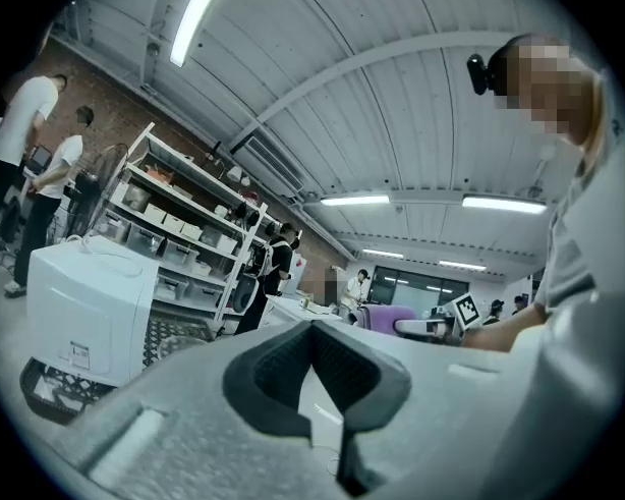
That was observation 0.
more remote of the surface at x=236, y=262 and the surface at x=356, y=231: The surface at x=356, y=231
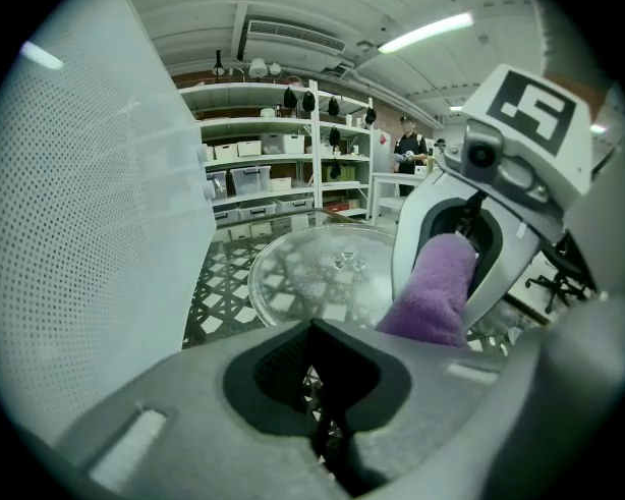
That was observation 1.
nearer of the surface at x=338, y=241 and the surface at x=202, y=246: The surface at x=202, y=246
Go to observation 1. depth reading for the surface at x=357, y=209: 2.50 meters
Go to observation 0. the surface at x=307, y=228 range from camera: 4.14 meters
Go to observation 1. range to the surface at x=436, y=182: 0.10 meters
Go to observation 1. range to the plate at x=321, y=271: 0.20 meters
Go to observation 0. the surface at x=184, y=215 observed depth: 1.93 meters
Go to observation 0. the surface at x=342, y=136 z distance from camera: 1.66 meters
